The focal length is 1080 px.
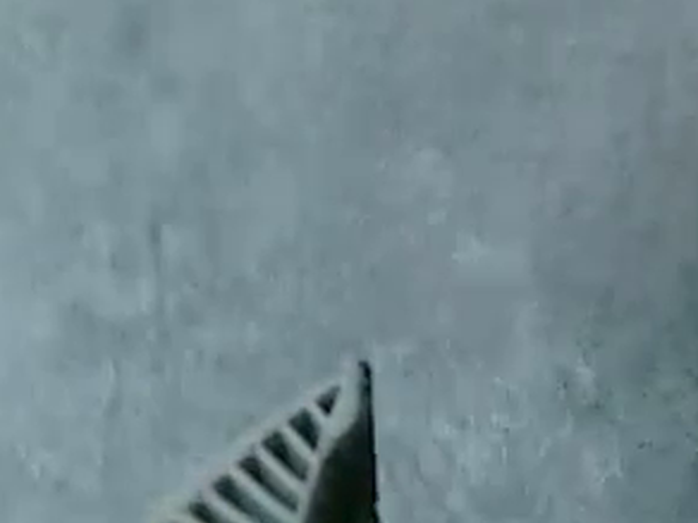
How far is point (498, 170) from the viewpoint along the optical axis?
295 millimetres

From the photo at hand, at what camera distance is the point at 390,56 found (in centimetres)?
30.9

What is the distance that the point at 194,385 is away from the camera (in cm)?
29.0

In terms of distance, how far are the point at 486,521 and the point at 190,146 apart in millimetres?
132

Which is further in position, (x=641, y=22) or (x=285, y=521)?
(x=641, y=22)

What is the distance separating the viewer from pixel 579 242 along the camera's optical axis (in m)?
0.285

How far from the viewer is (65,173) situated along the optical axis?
1.028ft

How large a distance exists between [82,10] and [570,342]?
0.565 feet

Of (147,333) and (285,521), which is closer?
(285,521)

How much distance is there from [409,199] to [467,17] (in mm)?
57

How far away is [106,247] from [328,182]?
6.2 centimetres

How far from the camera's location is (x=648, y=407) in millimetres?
270

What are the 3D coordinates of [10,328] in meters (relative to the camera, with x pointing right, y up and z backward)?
(-0.089, -0.018, -0.302)

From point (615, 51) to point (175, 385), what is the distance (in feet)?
0.497

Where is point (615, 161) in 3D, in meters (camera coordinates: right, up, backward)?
(0.073, 0.028, -0.290)

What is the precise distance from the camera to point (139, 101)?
317 mm

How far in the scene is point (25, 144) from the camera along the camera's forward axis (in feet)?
1.044

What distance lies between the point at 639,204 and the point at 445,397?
0.074 m

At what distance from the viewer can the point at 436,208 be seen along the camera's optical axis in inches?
11.57

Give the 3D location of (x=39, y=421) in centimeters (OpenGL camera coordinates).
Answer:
(-7.9, -4.2, -29.3)
